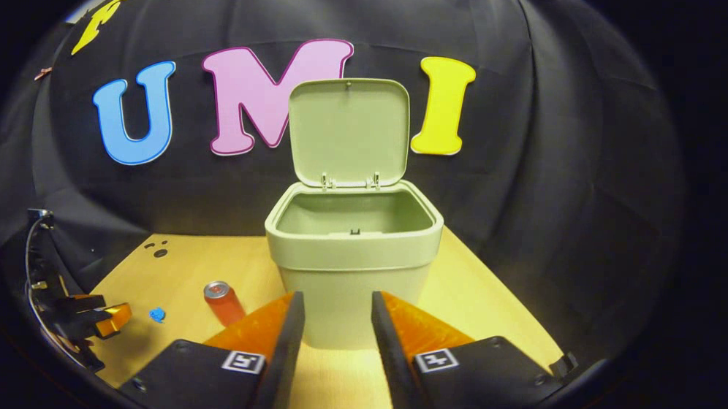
To be centred horizontally in the shot, must the can @ (x=222, y=301) move to the right or to the left?

right

I need the bin lid @ (x=349, y=111) at the can @ (x=222, y=301). Do I move it left or right in the picture?

left

can you tell me if the pale green bin @ (x=352, y=224) is down or up from the can @ (x=222, y=301) in the picture?

up

Do you think the bin lid @ (x=349, y=111) is too wide for the gripper fingers if they open to 5 inches? Answer yes or no.

yes

right or left: where does the pale green bin @ (x=352, y=224) have to go to get to the can @ (x=222, y=301)?

left

Which direction in the image, down or up, should the pale green bin @ (x=352, y=224) be moved toward the bin lid @ (x=349, y=111)?

up

